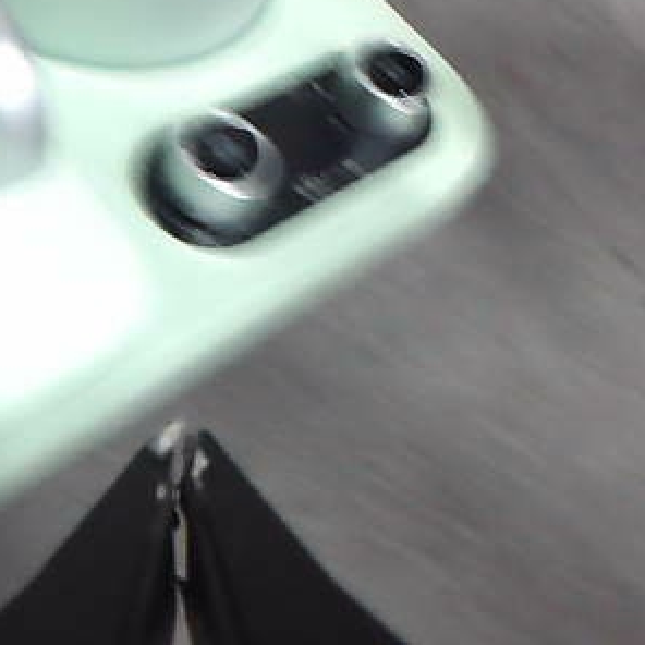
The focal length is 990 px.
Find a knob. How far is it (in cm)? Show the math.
Position in the image: (218, 173)
Endpoints: (166, 144), (273, 197)
Apparent size = sqrt((273 - 166)^2 + (197 - 144)^2) = 119 px
Real size: about 3.8 cm
Distance = focal length * real size / apparent size = 990 * 3.8 / 119 = 31.6 cm
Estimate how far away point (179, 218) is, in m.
0.313
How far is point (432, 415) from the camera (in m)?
0.371
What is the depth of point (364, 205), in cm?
34.5
